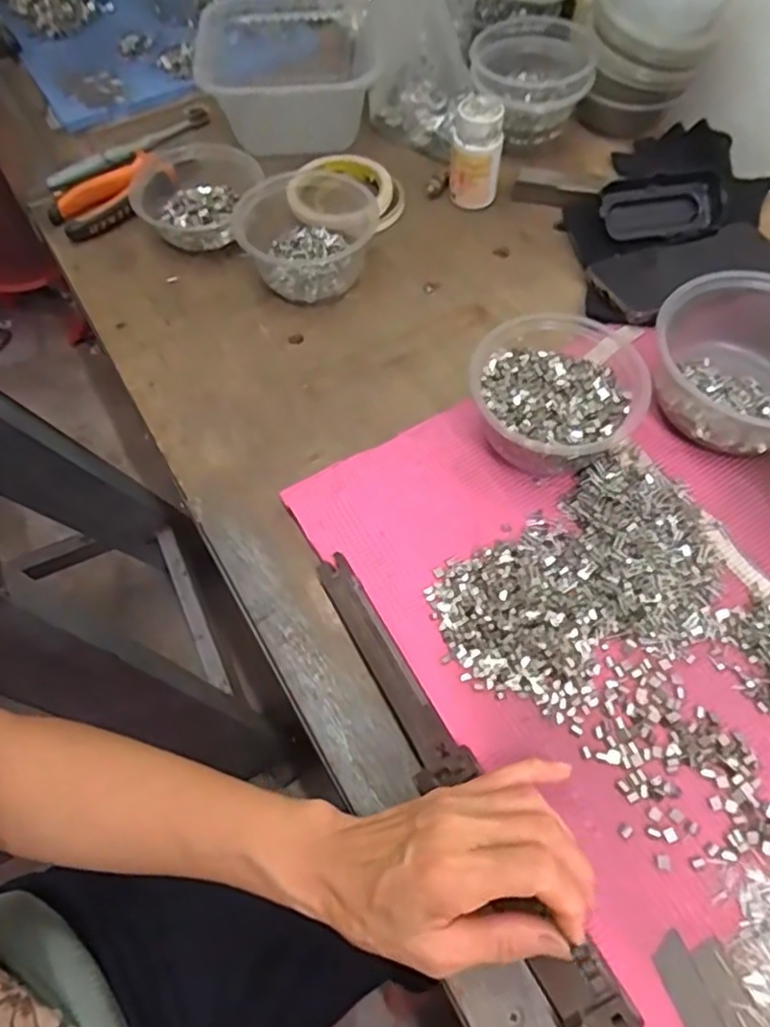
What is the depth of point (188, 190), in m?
0.598
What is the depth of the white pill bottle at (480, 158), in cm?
61.8
